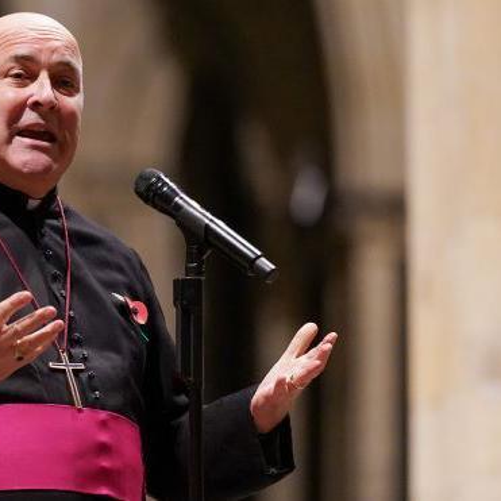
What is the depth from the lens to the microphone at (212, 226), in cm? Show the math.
Edges: (138, 174), (269, 279)
Real size across the line of sight ≈ 26.0 cm
Size in pixels = √((269 - 138)² + (279 - 174)²) = 168 px
Focal length ≈ 4440 px
Depth = focal length · real size / size in pixels = 4440 · 26.0 / 168 = 687.1 cm
